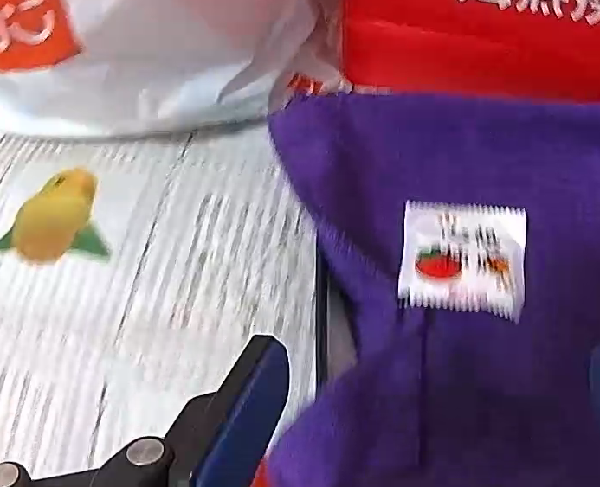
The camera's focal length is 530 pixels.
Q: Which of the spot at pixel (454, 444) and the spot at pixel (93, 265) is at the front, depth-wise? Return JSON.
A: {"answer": "spot at pixel (454, 444)"}
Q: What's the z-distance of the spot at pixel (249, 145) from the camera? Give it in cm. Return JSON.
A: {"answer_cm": 31.1}
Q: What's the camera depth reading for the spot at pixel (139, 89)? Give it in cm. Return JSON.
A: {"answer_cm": 26.7}
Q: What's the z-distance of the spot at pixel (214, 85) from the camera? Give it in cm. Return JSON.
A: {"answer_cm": 28.0}
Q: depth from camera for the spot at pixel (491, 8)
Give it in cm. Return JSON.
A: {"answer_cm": 26.4}
